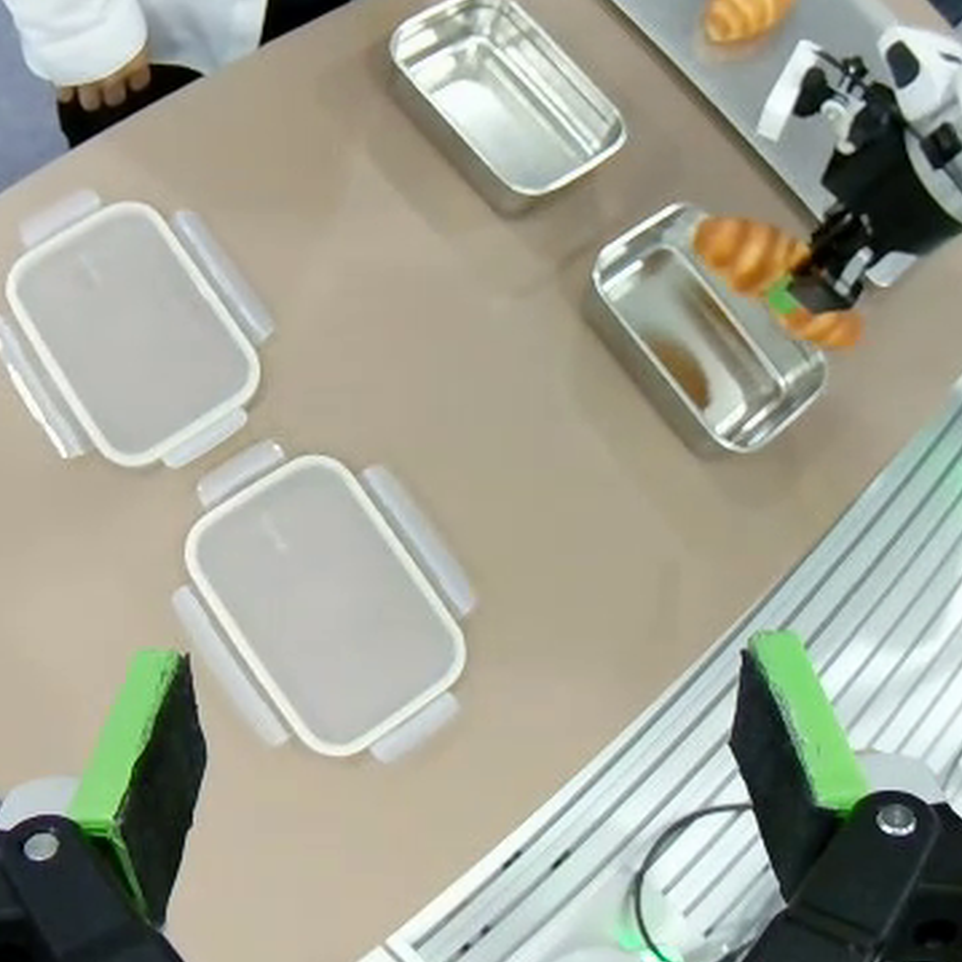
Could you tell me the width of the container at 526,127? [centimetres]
About 18.7cm.
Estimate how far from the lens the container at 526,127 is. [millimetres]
About 797mm.
